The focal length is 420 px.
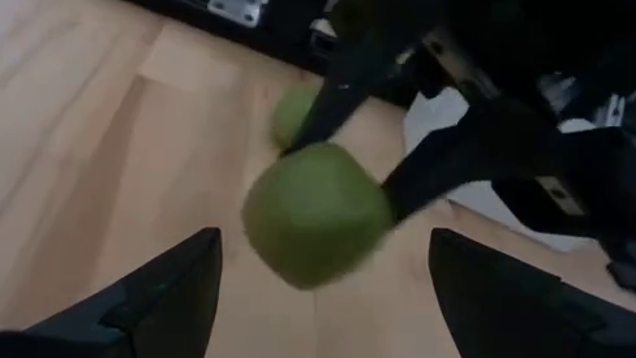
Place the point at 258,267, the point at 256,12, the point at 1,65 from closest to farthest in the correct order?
the point at 258,267, the point at 1,65, the point at 256,12

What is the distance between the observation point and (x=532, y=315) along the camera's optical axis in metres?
0.071

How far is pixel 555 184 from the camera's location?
0.163 metres

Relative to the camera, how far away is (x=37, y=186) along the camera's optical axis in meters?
0.207

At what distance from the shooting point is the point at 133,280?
7.3 centimetres

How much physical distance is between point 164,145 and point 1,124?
90 mm

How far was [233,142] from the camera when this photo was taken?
303mm

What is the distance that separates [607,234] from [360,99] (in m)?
0.106

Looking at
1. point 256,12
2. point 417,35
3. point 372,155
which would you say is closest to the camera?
point 417,35

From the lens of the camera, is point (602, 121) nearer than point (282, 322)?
No

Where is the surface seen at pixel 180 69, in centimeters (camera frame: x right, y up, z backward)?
(-11.4, 9.0, -34.2)

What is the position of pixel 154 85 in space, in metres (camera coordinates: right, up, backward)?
(-0.123, 0.071, -0.311)

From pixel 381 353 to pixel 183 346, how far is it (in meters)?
0.177

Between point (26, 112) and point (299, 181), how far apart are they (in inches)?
8.11

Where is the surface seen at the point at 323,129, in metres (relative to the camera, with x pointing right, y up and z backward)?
(0.002, 0.017, -0.148)

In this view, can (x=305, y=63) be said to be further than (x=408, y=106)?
No

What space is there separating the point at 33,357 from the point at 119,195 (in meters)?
0.205

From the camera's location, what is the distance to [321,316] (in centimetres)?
23.0

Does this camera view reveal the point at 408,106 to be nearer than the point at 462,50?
No

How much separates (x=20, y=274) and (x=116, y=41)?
22.1 cm

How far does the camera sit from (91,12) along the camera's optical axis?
1.129 ft

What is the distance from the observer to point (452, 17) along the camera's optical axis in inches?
6.01

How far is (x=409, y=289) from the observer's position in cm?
27.6
